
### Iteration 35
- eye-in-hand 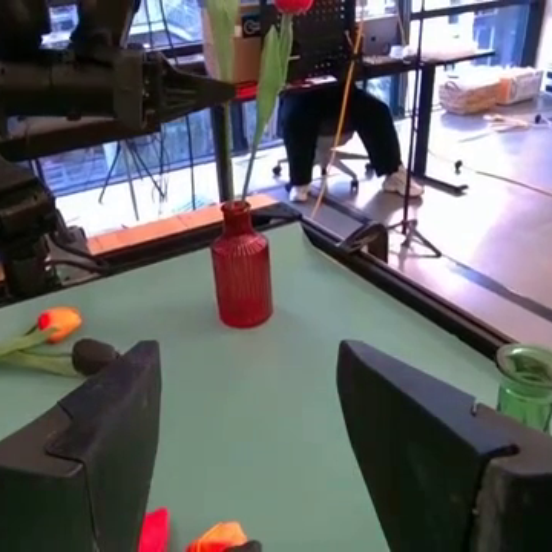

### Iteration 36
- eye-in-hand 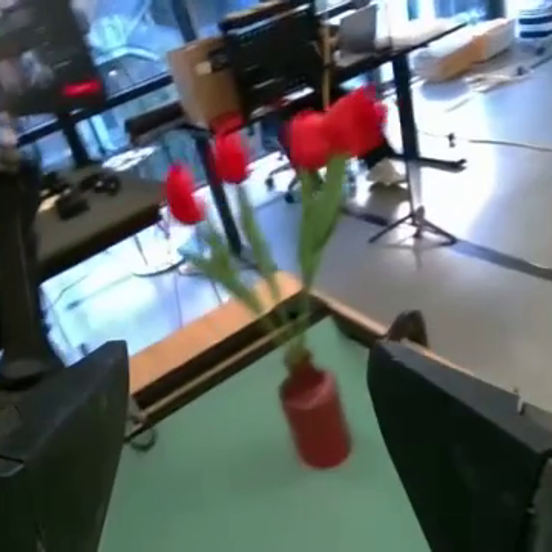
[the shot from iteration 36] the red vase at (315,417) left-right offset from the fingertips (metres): 0.085 to the right
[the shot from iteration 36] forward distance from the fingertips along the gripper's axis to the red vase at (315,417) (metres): 0.299
